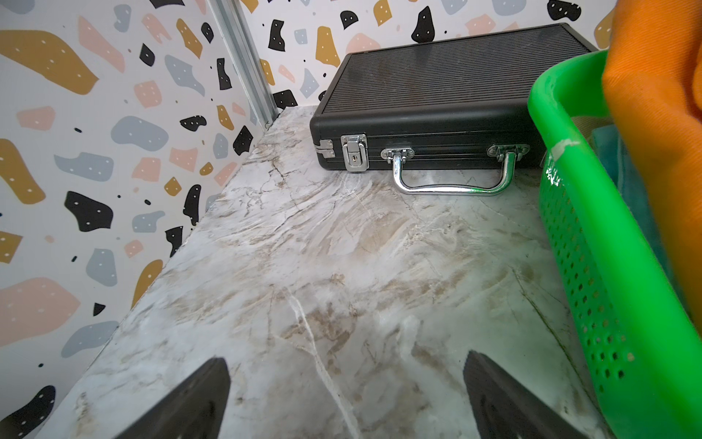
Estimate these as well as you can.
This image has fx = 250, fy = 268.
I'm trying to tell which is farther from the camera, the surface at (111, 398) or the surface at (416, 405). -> The surface at (111, 398) is the more distant one.
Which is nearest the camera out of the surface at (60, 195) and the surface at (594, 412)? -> The surface at (594, 412) is closest.
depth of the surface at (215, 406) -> Its depth is about 0.085 metres.
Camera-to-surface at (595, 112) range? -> Approximately 0.184 metres.
